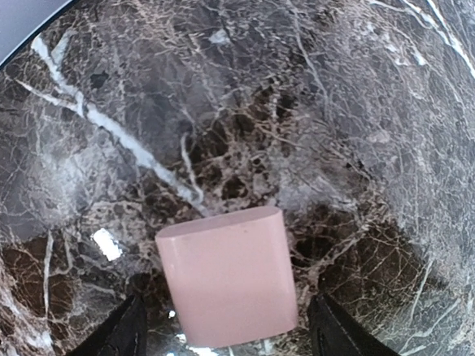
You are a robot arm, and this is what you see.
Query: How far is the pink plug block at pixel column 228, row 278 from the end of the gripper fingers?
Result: Around 2.2 cm.
